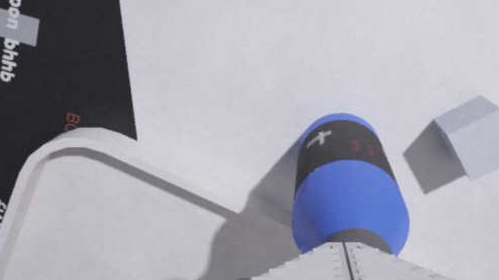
Along where the gripper points, the separation between its tips and the bottle is 5 centimeters.
The left-right offset of the tray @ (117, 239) with respect to the end effector is 14 centimeters left.
Seen from the wrist camera, the block is offset from the fingertips by 8 centimeters right.
